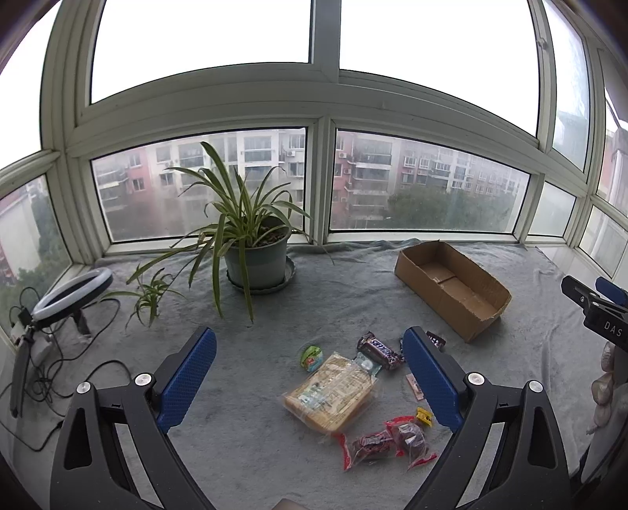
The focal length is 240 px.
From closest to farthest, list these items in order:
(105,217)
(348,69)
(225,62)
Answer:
(225,62)
(348,69)
(105,217)

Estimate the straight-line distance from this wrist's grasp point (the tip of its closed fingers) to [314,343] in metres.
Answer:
0.268

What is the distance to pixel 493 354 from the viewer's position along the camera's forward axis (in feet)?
1.109

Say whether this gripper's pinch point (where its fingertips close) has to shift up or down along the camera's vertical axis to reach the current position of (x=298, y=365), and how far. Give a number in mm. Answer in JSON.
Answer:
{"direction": "down", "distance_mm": 124}

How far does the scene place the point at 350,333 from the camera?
15.81 inches

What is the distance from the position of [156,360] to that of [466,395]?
423 mm

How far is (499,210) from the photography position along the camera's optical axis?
0.695m

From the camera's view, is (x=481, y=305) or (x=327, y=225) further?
(x=327, y=225)

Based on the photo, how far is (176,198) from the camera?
558mm

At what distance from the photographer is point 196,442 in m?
0.223

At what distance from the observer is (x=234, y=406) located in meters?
0.279

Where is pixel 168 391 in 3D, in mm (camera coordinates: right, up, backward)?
(-49, -45, -64)

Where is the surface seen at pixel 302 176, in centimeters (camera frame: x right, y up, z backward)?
(-1.7, 20.8, -57.3)

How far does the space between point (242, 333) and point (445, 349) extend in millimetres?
360

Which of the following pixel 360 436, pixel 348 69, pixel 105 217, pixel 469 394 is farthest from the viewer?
pixel 105 217

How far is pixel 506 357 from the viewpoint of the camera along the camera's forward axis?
326 mm

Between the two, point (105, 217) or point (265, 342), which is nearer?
point (265, 342)

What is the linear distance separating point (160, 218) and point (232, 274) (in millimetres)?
323

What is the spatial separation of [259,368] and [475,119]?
751mm

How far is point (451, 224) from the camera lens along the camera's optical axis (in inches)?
27.85

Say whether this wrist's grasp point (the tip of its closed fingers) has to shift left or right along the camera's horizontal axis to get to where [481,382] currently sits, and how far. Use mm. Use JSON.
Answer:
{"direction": "right", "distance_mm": 63}

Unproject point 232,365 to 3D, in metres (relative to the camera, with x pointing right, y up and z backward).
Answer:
(-0.119, -0.161, -0.337)

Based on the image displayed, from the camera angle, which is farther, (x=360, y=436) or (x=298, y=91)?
(x=298, y=91)

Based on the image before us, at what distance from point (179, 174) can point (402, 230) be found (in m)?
0.649

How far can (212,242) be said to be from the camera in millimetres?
383

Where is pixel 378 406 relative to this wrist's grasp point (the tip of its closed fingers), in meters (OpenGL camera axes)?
(0.098, -0.170, -0.156)

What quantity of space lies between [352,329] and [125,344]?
0.426 meters
